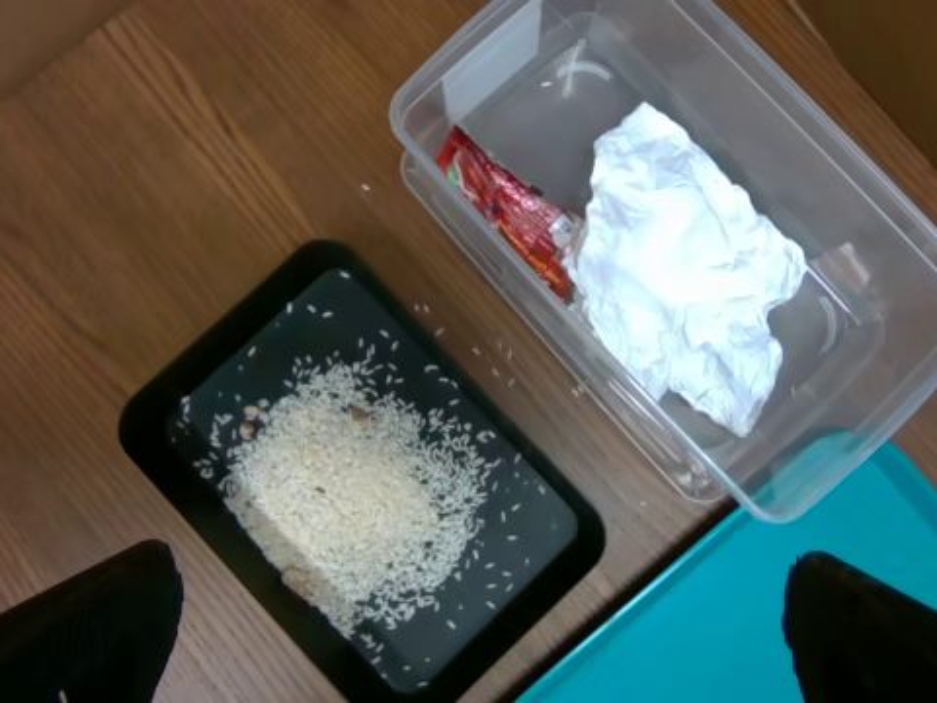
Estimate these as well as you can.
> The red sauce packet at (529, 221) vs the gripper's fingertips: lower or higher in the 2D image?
Higher.
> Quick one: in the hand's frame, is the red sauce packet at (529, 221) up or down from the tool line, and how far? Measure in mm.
Down: 37 mm.
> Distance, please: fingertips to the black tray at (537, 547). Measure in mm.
Roughly 345 mm.
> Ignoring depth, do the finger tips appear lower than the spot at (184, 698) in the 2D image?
No.
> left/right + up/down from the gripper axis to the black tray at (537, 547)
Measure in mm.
Right: 34 mm, down: 231 mm.
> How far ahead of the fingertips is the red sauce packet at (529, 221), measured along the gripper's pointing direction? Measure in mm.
Roughly 355 mm.
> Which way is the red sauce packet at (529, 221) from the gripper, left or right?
Right.
